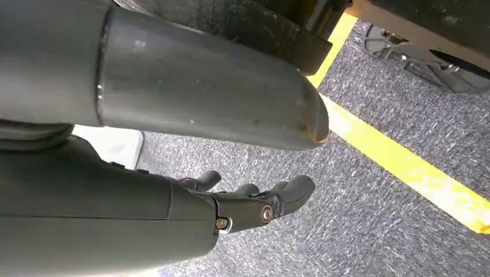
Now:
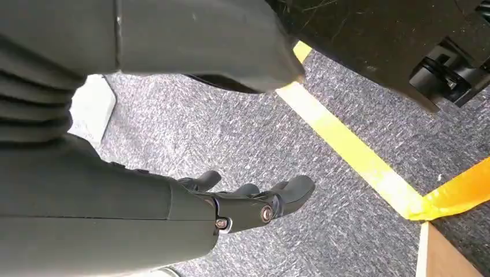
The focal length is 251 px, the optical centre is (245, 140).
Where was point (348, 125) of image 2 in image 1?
[386, 132]
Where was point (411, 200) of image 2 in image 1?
[479, 210]
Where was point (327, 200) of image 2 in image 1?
[375, 218]
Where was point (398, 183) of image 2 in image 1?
[458, 190]
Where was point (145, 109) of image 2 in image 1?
[171, 143]
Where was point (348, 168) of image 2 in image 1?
[394, 180]
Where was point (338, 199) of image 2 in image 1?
[387, 216]
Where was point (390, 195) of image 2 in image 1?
[451, 206]
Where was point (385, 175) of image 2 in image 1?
[439, 182]
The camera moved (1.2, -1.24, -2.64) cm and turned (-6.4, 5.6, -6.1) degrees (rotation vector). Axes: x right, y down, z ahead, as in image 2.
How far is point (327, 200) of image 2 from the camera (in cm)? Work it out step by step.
Match in image 1: (375, 218)
Lens distortion: small
Corrected for the turn = (375, 218) rotated by (6.4, -5.6, 6.1) degrees = (335, 197)
Shift in x = 335 - 327 = 8 px, too small to triangulate
Estimated depth ~ 63.4 cm
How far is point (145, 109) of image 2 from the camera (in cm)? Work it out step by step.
Match in image 1: (171, 143)
Lens distortion: small
Corrected for the turn = (171, 143) rotated by (6.4, -5.6, 6.1) degrees = (144, 105)
Shift in y = 105 - 109 = -4 px, too small to triangulate
Estimated depth ~ 108.0 cm
